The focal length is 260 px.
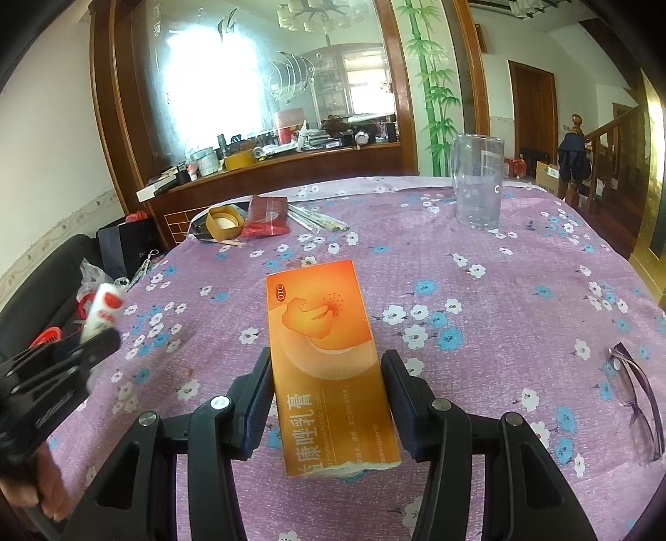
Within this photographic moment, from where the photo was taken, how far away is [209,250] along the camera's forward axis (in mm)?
439

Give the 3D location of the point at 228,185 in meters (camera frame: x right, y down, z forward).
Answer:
(-0.363, -0.366, 0.819)

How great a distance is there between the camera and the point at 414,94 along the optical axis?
0.655m

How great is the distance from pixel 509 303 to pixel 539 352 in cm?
6.9

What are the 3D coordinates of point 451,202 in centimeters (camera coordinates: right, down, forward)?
(24.4, -16.9, 44.4)

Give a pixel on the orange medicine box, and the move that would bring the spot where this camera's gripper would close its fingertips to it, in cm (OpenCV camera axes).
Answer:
[329, 354], offset (-0.1, -0.8, -2.3)

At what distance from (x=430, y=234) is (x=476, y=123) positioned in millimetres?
567

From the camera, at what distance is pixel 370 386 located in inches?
3.82

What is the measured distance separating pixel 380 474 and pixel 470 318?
0.163m

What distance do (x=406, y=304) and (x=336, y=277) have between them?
144 millimetres

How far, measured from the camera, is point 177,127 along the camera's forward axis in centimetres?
93.2

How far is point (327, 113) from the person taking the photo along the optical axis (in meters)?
0.774

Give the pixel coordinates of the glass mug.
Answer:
[477,179]

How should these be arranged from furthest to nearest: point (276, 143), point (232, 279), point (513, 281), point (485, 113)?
point (276, 143) → point (485, 113) → point (232, 279) → point (513, 281)

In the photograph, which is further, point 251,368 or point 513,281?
point 513,281

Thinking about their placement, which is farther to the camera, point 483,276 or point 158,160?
point 158,160

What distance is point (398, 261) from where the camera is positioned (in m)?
0.312

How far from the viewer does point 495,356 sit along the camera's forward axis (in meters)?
0.175

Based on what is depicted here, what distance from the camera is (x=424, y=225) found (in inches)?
14.80
